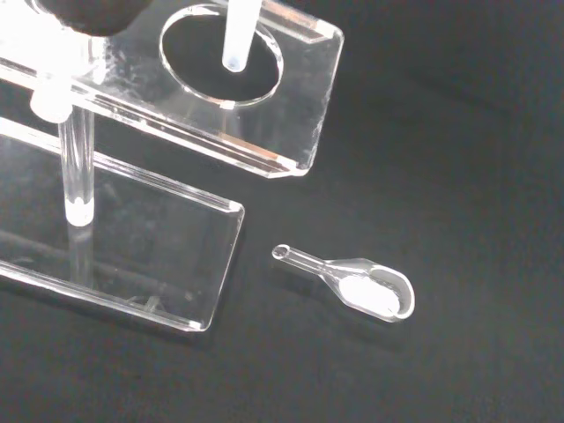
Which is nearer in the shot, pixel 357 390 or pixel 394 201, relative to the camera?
pixel 357 390

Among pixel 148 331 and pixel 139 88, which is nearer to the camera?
pixel 139 88

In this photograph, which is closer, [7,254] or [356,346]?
[7,254]

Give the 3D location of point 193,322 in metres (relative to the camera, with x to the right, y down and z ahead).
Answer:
(-0.057, 0.069, 0.337)

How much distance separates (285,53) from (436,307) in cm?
25.7

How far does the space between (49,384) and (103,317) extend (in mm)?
45

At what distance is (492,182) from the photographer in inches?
18.45

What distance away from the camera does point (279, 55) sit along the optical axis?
0.669 ft

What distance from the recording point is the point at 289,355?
13.67 inches

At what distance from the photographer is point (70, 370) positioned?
30.5 cm

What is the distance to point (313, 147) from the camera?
0.629ft

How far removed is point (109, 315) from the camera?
324 mm

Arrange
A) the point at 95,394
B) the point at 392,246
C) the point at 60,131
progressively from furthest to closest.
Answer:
1. the point at 392,246
2. the point at 95,394
3. the point at 60,131

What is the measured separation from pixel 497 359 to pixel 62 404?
0.958ft

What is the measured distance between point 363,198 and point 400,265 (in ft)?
0.193

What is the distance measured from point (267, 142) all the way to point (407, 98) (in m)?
0.325

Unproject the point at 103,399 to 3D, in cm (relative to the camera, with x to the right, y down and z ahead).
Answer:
(-10.1, 10.5, 30.4)

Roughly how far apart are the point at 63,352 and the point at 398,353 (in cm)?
21.4

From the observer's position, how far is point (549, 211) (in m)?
0.475

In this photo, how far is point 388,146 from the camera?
45.0 cm

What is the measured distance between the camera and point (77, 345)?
12.25 inches

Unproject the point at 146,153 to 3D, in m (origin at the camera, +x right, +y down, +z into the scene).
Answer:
(-0.096, -0.041, 0.378)

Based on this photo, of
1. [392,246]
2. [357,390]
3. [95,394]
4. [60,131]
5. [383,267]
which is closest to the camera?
[60,131]
